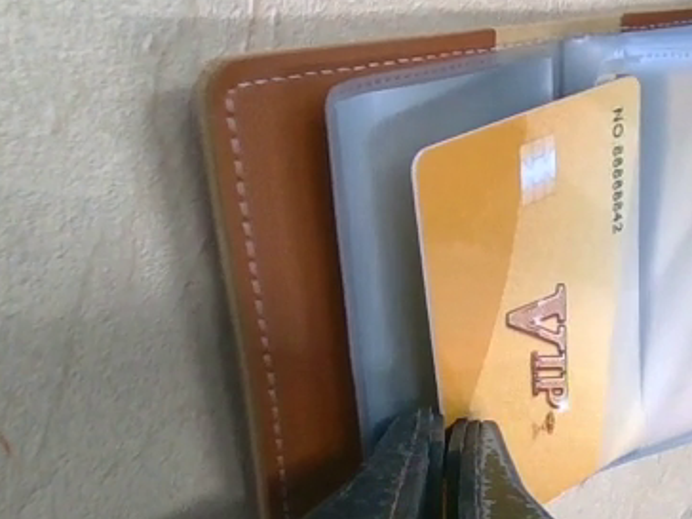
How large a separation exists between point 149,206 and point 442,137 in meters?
0.047

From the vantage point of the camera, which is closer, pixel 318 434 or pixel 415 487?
pixel 415 487

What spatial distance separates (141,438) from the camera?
0.129m

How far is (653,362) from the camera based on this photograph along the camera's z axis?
0.558 feet

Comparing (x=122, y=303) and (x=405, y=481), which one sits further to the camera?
(x=122, y=303)

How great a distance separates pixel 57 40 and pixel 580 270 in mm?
94

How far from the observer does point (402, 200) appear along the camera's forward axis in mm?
134

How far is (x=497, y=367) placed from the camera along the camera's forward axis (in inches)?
5.74

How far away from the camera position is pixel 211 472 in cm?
13.7

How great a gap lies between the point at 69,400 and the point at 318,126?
54 millimetres

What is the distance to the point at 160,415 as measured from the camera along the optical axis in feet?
0.429

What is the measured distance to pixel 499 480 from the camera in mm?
103

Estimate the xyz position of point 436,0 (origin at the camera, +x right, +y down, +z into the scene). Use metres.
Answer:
(0.017, -0.046, 0.148)

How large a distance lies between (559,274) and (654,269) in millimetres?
29

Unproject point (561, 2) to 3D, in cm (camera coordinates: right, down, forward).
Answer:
(4.4, -5.3, 16.6)

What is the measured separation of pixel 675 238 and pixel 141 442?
0.111 meters

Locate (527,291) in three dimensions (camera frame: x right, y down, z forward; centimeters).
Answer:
(3.3, 0.6, 14.6)

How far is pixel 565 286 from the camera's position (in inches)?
5.92

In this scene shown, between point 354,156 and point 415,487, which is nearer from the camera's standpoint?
point 415,487

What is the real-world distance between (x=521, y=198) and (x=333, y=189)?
0.033 m

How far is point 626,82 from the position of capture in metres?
0.147
